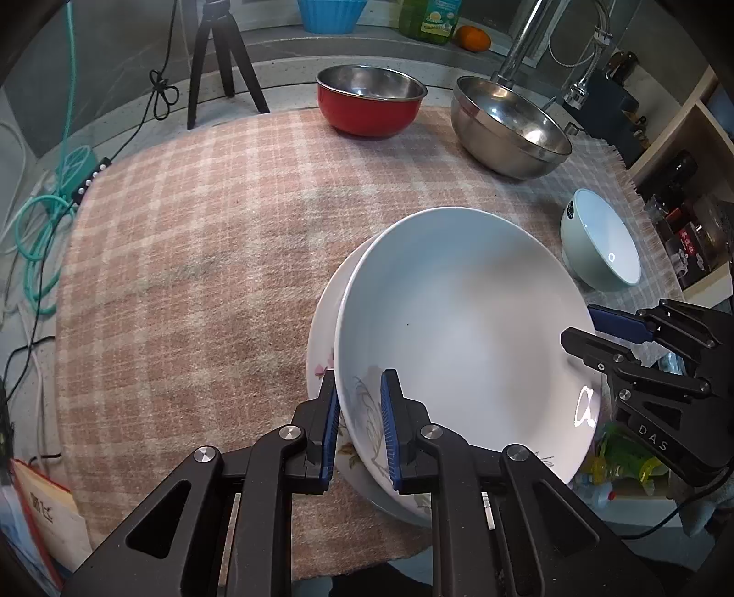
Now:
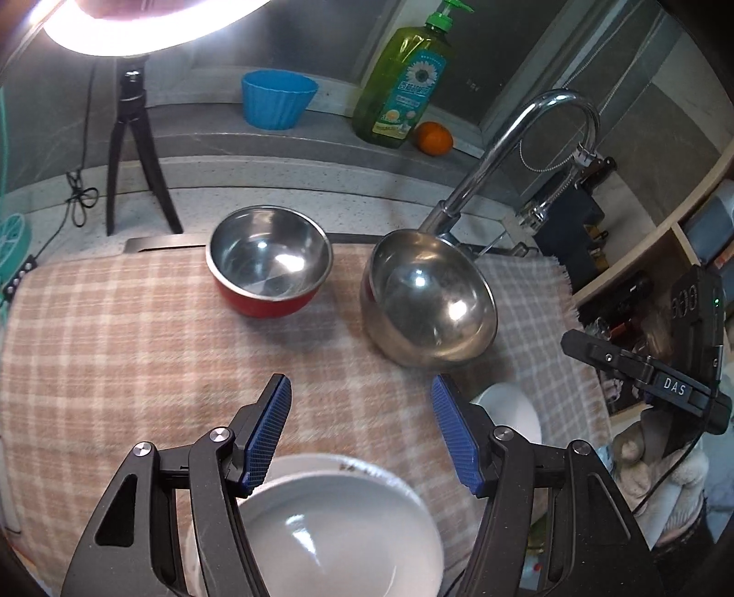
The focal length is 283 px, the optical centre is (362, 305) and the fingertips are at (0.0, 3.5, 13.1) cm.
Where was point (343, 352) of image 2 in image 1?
[448, 164]
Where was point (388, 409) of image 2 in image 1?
[500, 209]
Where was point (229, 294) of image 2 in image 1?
[341, 109]
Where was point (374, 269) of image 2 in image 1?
[465, 92]
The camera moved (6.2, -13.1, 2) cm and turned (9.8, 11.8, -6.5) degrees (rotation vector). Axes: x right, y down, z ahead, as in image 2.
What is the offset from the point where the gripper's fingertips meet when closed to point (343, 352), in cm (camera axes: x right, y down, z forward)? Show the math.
Match in image 1: (448, 164)
Lens distortion: too large to triangulate
Depth by eye ≈ 26.0 cm
Right of the camera = (x − centre x) × depth / focal length = (343 − 362) × 26.0 / 283 = -1.7 cm
Down from the camera = (y − centre y) × depth / focal length = (352 − 305) × 26.0 / 283 = 4.3 cm
Offset = (right, down, depth) − fingertips = (-1.7, 4.3, 26.0) − (0.0, 3.5, 13.1) = (-1.7, 0.8, 12.9) cm
Between the fingers? no
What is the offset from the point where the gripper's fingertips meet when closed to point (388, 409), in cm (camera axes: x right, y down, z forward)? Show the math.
Match in image 1: (500, 209)
Lens distortion: too large to triangulate
Depth by eye ≈ 24.8 cm
Right of the camera ≈ 2.4 cm
Down from the camera ≈ 9.7 cm
Offset = (right, down, depth) − fingertips = (2.4, 9.7, 24.8) − (0.0, 3.5, 13.1) = (2.4, 6.2, 11.7) cm
Between the fingers? no
